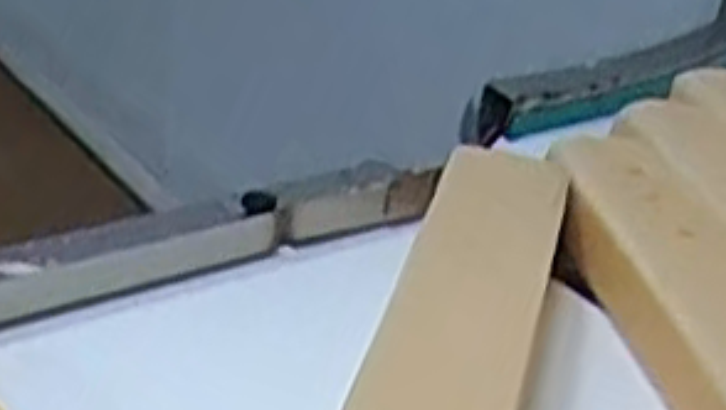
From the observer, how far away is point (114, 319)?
2.446ft

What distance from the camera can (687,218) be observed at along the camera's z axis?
876 mm

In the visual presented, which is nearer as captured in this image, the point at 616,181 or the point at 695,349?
the point at 695,349

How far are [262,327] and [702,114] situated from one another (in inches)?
18.34

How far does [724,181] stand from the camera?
3.047 ft

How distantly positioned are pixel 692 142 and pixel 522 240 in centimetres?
23.0

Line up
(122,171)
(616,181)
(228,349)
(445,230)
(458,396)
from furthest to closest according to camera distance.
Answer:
(122,171) → (616,181) → (445,230) → (228,349) → (458,396)

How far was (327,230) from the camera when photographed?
909 mm

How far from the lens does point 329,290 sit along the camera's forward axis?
0.81m

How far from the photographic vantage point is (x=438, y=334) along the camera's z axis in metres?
0.71

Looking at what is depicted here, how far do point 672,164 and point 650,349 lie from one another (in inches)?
7.35

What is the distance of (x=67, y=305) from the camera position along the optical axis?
0.77m

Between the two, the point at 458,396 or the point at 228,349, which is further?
the point at 228,349

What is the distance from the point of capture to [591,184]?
89.4 centimetres

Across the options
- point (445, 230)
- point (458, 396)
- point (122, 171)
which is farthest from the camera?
point (122, 171)

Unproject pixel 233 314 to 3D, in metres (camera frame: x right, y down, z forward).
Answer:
(-0.072, 0.061, 0.761)

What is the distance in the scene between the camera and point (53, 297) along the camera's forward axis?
780 millimetres

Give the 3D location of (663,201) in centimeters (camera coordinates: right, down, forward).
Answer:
(19.0, -0.2, 89.0)

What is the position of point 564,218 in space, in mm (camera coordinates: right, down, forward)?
(127, 9, 882)

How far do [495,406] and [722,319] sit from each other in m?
0.17

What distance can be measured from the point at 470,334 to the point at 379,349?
0.08 metres

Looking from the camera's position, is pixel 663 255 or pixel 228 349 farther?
pixel 663 255
